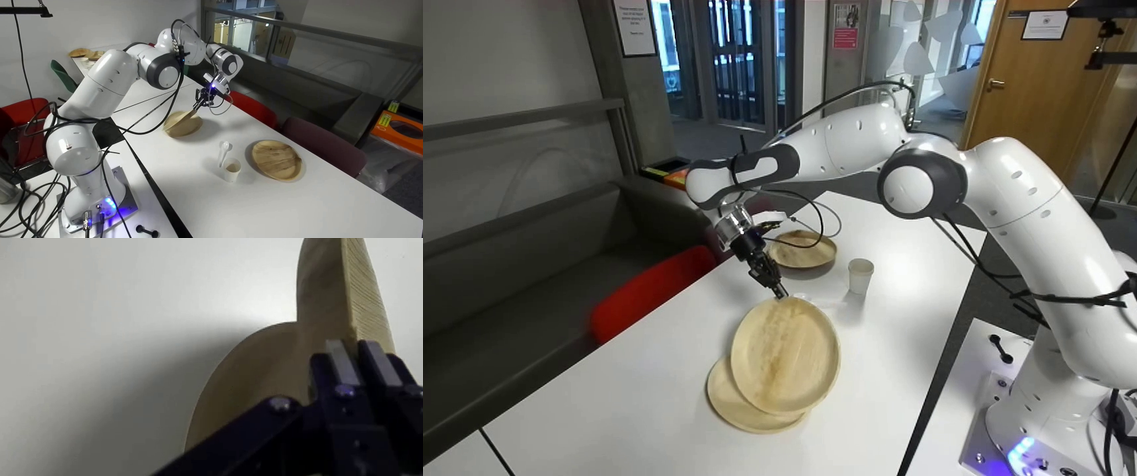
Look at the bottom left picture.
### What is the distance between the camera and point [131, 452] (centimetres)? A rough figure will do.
32 cm

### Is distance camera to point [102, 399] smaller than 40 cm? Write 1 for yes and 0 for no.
1

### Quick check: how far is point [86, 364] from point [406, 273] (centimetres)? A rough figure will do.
35 cm

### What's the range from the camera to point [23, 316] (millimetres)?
321 mm

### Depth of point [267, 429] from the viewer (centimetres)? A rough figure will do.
11 cm

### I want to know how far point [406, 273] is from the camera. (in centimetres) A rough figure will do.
48 cm

